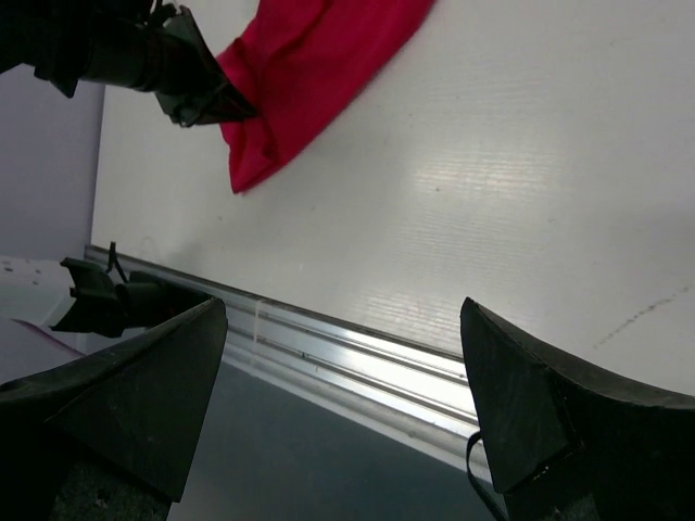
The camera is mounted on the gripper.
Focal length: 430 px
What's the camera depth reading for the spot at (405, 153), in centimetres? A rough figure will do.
Around 39 cm.
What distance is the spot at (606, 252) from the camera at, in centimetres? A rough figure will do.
Around 30 cm.
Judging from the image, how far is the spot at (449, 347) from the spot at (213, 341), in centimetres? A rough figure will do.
Around 26 cm.
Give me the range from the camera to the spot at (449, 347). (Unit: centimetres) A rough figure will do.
Around 36 cm.
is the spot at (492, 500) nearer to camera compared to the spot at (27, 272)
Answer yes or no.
Yes.
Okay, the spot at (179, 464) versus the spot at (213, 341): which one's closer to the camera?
The spot at (179, 464).
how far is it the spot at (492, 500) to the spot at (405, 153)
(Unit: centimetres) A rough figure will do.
Around 30 cm.
